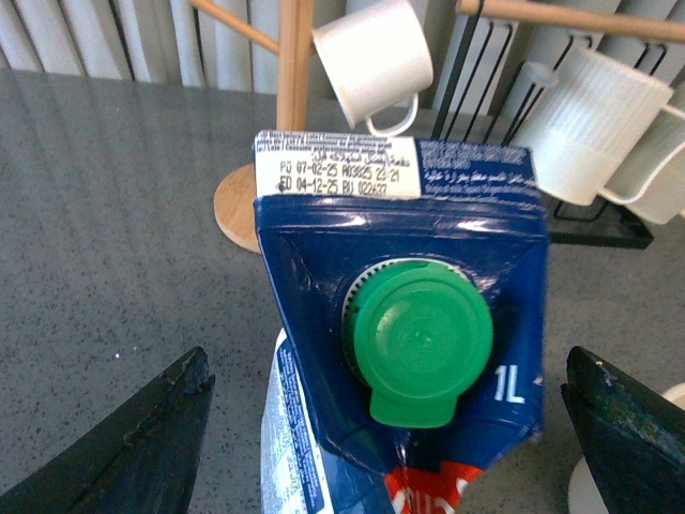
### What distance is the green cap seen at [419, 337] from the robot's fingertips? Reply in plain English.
Straight-line range from the fingertips to the green cap seen at [419, 337]: 2.2 centimeters.

